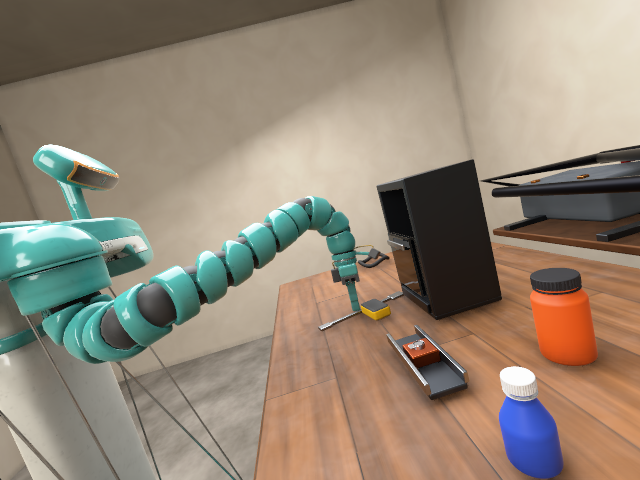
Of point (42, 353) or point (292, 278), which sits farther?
point (292, 278)

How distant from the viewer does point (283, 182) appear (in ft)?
9.12

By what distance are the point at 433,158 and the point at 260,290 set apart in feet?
6.75

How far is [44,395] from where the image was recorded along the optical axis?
0.71m

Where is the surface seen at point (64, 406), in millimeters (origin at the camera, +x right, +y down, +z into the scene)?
(-622, 405, 742)

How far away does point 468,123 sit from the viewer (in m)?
2.83

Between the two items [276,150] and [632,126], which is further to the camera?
[276,150]

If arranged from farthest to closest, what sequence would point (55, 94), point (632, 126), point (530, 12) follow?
point (55, 94), point (530, 12), point (632, 126)

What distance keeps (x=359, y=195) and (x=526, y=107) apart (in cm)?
139.9

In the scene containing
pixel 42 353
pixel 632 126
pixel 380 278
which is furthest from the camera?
pixel 632 126

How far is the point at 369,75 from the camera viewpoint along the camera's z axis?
274.8cm

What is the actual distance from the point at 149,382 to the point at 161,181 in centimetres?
175.4

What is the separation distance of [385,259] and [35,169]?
3.05 meters

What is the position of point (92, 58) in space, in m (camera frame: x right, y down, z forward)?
(-1.838, -1.466, 2.462)

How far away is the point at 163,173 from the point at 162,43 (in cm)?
105.6

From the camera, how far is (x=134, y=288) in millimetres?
550

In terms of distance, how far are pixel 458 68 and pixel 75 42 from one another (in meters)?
3.08

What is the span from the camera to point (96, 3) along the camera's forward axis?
1.95 m

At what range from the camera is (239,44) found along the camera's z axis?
2616 mm

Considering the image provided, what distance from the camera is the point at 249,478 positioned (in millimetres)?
1388

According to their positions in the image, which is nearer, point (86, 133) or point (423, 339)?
point (423, 339)

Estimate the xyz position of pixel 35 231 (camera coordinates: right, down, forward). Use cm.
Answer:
(-53.4, -1.6, 57.2)

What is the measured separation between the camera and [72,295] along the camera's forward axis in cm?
57.6
